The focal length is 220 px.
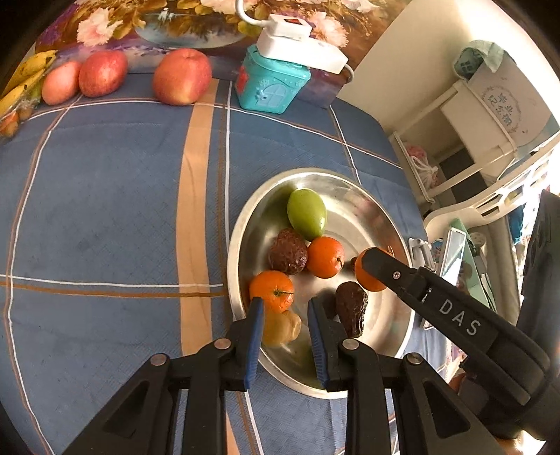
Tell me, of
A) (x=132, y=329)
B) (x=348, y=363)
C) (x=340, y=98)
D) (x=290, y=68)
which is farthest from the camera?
(x=340, y=98)

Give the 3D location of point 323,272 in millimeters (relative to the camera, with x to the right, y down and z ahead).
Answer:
(35, 23, 186)

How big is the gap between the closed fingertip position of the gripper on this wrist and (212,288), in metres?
0.064

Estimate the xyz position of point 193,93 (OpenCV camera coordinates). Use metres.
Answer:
(-0.103, -0.174, 0.184)

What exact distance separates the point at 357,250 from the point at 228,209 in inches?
6.08

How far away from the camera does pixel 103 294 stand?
4.66 inches

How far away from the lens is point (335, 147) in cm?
29.6

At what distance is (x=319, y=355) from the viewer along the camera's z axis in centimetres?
7.9

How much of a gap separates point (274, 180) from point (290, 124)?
14.5cm

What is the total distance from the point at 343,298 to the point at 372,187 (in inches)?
7.92

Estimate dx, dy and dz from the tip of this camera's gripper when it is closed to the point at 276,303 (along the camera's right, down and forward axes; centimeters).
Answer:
(-0.5, 0.8, 2.6)

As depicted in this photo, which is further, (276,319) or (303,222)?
(303,222)

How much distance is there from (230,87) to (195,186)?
19.6 cm

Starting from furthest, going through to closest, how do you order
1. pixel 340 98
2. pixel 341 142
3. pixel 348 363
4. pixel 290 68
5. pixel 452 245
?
pixel 340 98, pixel 341 142, pixel 452 245, pixel 290 68, pixel 348 363

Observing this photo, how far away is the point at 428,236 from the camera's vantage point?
369 millimetres

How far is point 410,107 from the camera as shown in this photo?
1.270 feet

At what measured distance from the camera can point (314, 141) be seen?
275 millimetres

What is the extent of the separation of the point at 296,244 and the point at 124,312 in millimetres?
150

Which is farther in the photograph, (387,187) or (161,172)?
(387,187)

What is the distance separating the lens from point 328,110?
33.8cm

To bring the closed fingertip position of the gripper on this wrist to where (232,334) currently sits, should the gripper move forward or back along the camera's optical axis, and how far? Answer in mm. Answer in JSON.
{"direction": "back", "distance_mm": 48}

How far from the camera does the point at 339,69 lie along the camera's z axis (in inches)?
8.12

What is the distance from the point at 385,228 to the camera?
0.251 metres

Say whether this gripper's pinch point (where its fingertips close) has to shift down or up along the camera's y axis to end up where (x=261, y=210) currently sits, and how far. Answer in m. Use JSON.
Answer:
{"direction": "up", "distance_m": 0.064}

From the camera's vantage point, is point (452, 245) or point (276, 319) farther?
point (452, 245)

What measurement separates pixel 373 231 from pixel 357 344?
210mm

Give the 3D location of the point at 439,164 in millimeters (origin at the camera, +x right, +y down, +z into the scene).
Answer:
(575, -302, 599)
